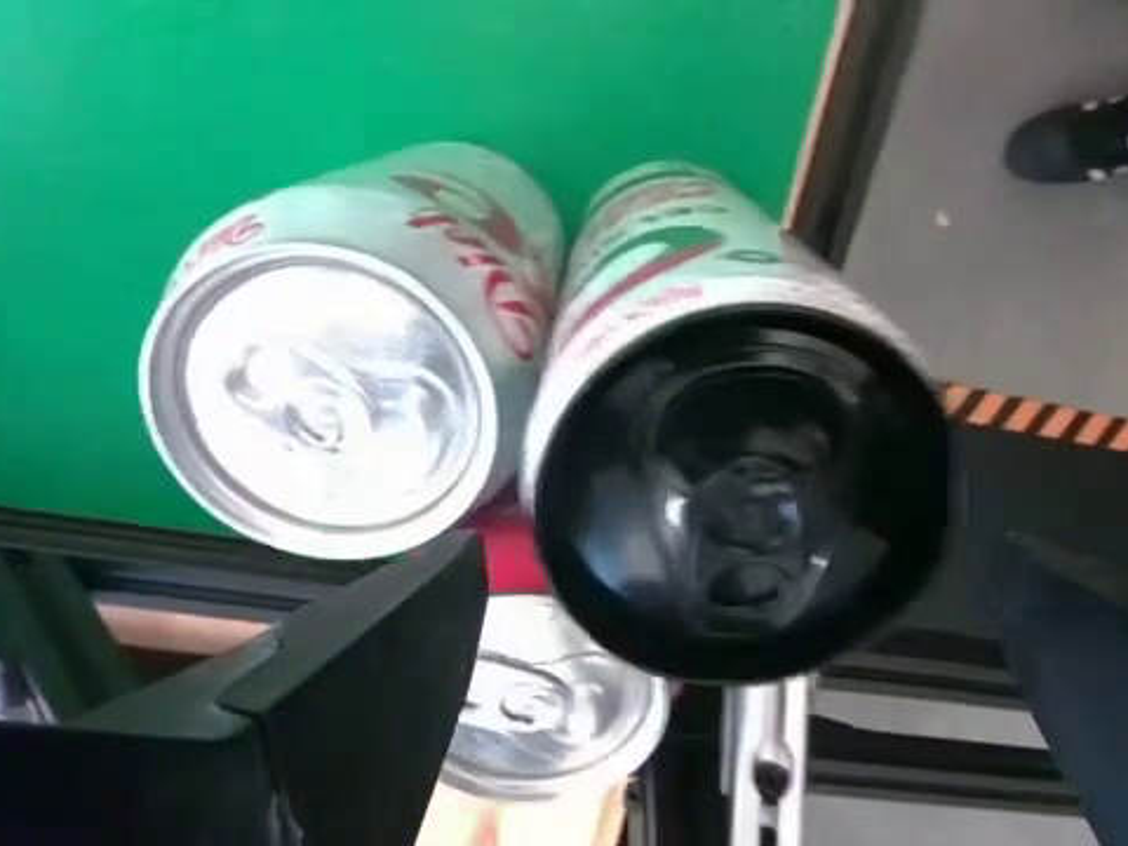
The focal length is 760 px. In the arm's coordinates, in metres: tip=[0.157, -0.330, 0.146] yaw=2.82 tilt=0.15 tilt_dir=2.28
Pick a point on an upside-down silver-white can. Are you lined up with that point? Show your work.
Upside-down silver-white can: at (739, 482)
Going straight down, the gripper lands at: (741, 563)
Gap right in the image ≈ -0.003 m
Gap up in the image ≈ 0.019 m
Image right, in the arm's axes = (cos(yaw), sin(yaw)) = (cos(2.82), sin(2.82)) = (-0.949, 0.316)
Image up, in the arm's axes = (-sin(yaw), cos(yaw)) = (-0.316, -0.949)
Move = gap right * image right + gap up * image up = -0.003 * (-0.949, 0.316) + 0.019 * (-0.316, -0.949) = (-0.003, -0.019) m
New position = tip + move = (0.157, -0.330) + (-0.003, -0.019) = (0.154, -0.349) m
Distance to move = sqrt((-0.003)^2 + (-0.019)^2) = 0.019 m
Lined up (within 0.02 m)? 0.019 < 0.02, so yes
